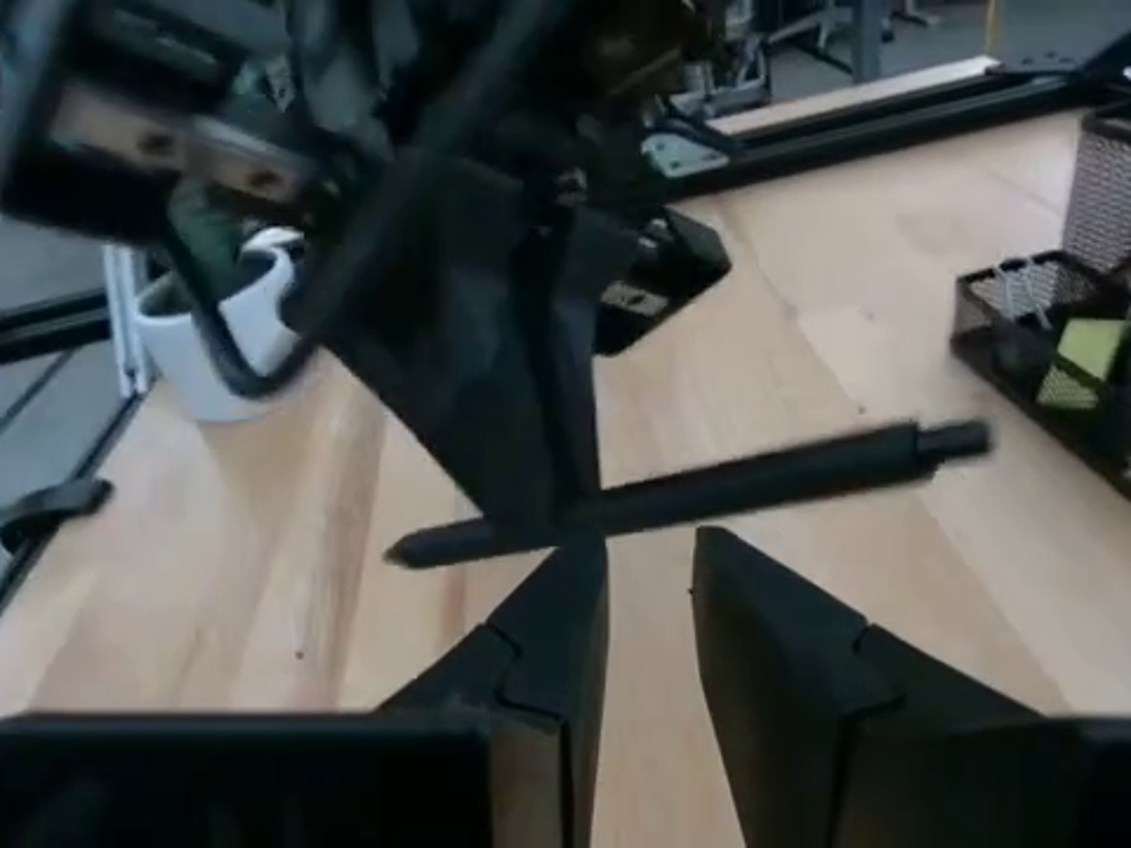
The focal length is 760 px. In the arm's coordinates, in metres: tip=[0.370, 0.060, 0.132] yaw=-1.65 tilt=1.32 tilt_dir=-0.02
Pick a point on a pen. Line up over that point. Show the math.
Pen: pixel (851, 460)
Going straight down, the gripper lands: below the picture
Gap right in the picture ≈ 0.033 m
Gap up in the picture ≈ 0.015 m
Picture right, in the arm's axes = (cos(yaw), sin(yaw)) = (cos(-1.65), sin(-1.65)) = (-0.079, -0.997)
Picture up, in the arm's axes = (-sin(yaw), cos(yaw)) = (0.997, -0.079)
Move = gap right × picture right + gap up × picture up = 0.033 × (-0.079, -0.997) + 0.015 × (0.997, -0.079) = (0.012, -0.034) m
New position = tip + move = (0.370, 0.060) + (0.012, -0.034) = (0.382, 0.026) m
Length of the move = √(0.012² + (-0.034)²) = 0.036 m
Lined up before moving (within 0.02 m)? 0.036 ≥ 0.02, so no
